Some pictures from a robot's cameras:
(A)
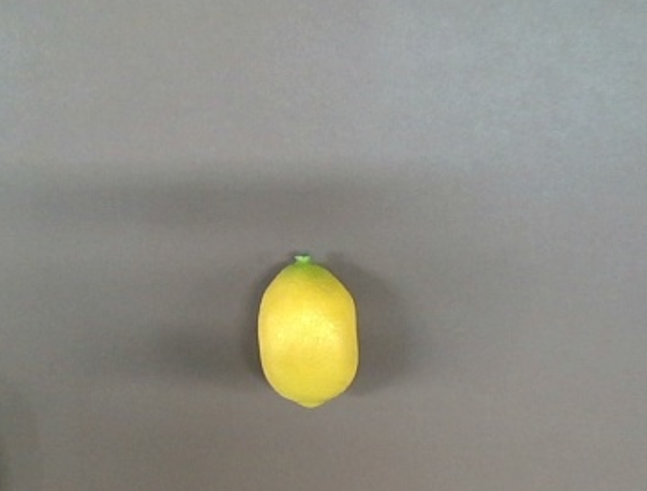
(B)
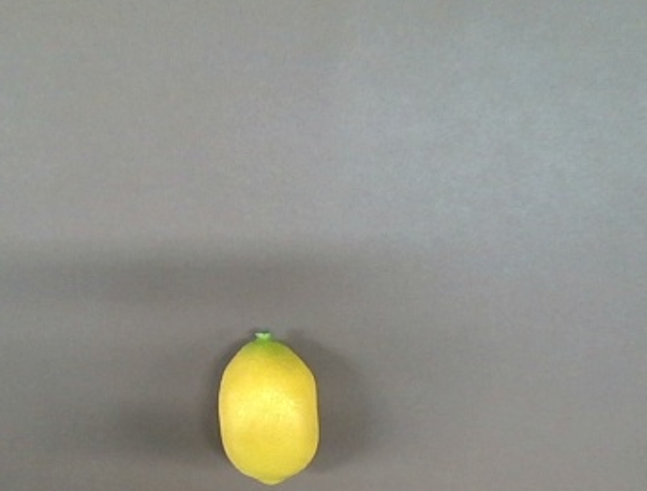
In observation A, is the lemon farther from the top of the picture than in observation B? no
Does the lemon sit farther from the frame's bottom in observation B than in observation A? no
